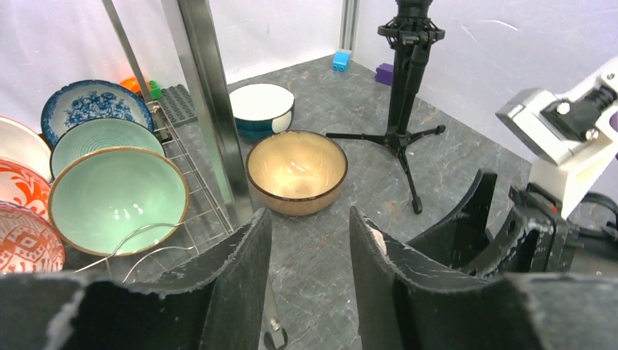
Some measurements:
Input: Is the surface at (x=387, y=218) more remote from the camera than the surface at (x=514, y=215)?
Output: yep
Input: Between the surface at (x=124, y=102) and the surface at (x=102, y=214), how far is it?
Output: about 0.183 m
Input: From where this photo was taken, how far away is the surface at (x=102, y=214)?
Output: about 0.323 m
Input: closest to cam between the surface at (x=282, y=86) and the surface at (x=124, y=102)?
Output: the surface at (x=124, y=102)
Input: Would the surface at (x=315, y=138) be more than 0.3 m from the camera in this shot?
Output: yep
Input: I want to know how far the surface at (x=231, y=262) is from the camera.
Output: about 0.083 m
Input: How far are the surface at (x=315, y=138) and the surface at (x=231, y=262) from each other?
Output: about 0.369 m
